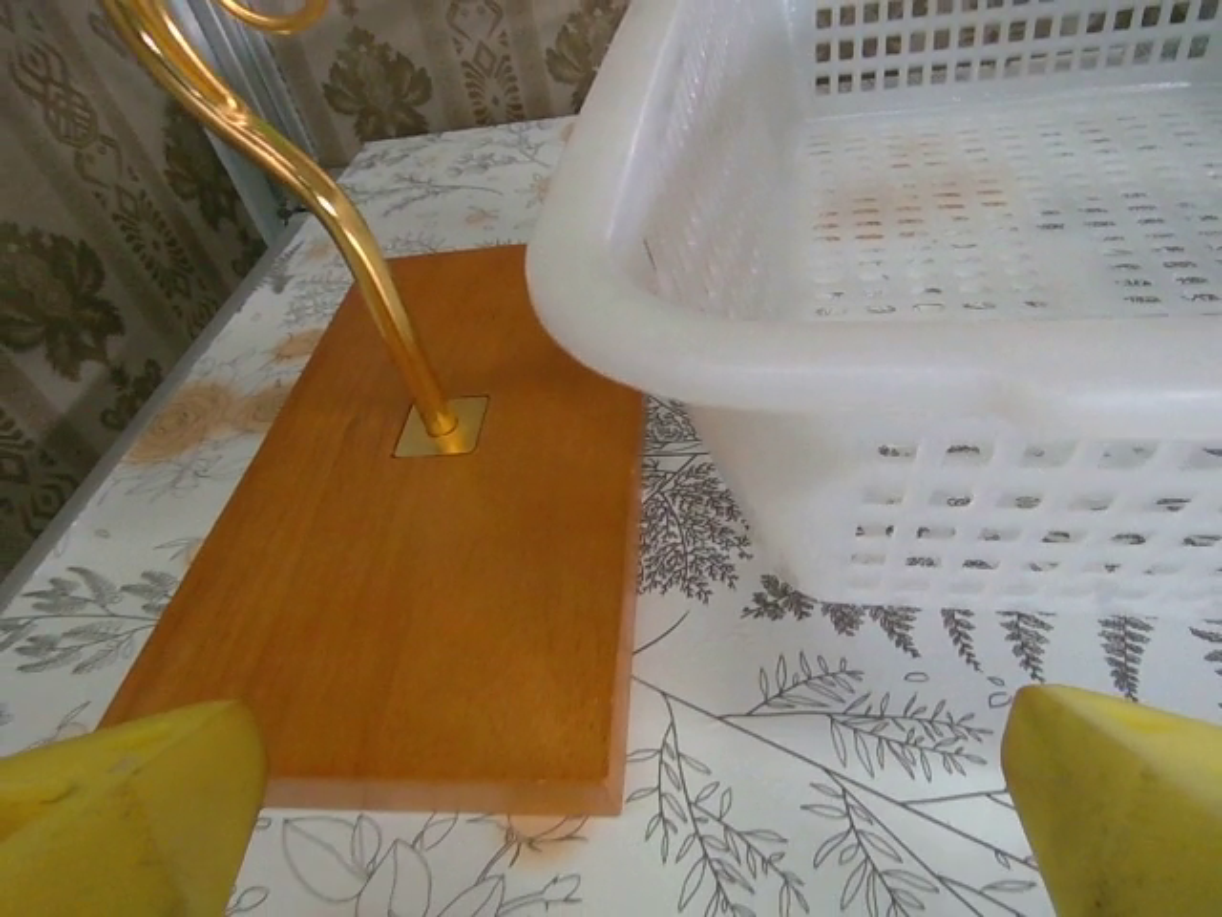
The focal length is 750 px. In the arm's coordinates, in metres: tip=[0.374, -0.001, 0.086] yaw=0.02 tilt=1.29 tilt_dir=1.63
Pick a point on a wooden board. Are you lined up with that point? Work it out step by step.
Wooden board: pixel (430, 564)
Going straight down, the gripper lands at: (684, 909)
Error right in the image: about -0.058 m
Error up in the image: about 0.075 m
Image right, in the arm's axes = (cos(yaw), sin(yaw)) = (cos(0.02), sin(0.02)) = (1.000, 0.020)
Image up, in the arm's axes = (-sin(yaw), cos(yaw)) = (-0.020, 1.000)
Move = error right * image right + error up * image up = -0.058 * (1.000, 0.020) + 0.075 * (-0.020, 1.000) = (-0.060, 0.074) m
New position = tip + move = (0.374, -0.001) + (-0.060, 0.074) = (0.314, 0.073) m
Length of the move = sqrt((-0.060)^2 + 0.074^2) = 0.095 m
Lined up (within 0.02 m)? 0.095 >= 0.02, so no
